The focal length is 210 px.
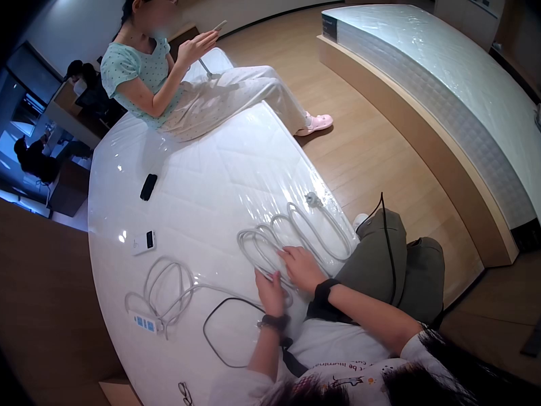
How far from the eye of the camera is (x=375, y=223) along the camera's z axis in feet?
1.567

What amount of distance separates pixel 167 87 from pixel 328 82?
1215 millimetres

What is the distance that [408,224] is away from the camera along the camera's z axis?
32.74 inches

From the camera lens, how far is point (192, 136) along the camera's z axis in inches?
29.73

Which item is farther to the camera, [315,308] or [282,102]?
[282,102]

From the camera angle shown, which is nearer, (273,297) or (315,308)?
(315,308)

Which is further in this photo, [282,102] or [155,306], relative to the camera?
[282,102]

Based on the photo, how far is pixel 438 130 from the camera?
724 millimetres

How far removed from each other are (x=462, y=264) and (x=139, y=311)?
58.53 inches

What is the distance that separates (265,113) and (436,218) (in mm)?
938

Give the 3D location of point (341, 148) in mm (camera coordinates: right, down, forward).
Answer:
(399, -315, 1108)

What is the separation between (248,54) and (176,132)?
1.739 metres

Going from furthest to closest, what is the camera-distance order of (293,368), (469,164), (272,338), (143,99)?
(469,164) > (143,99) > (272,338) > (293,368)

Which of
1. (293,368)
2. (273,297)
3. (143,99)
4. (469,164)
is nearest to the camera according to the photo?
(293,368)

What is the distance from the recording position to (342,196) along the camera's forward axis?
100.6cm

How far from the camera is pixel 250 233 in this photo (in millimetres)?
570

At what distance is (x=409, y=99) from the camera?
0.820 meters

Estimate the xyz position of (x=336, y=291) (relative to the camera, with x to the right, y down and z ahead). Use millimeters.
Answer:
(129, 177, 371)

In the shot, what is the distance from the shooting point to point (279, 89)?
0.765 m

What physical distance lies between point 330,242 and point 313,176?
0.643 feet

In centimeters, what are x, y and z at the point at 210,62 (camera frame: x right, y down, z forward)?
(-36.1, -80.5, 96.2)

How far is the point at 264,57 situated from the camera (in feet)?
5.565

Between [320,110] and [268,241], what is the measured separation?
1221 millimetres
